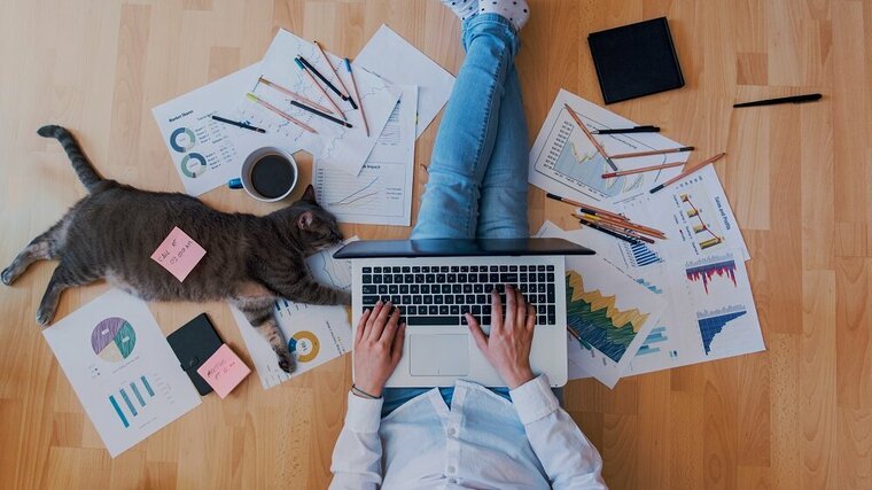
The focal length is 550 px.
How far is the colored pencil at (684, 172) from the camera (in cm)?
127.9
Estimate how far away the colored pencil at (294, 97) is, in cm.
131.2
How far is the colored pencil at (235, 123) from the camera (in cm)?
130.5
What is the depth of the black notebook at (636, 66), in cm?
129.4
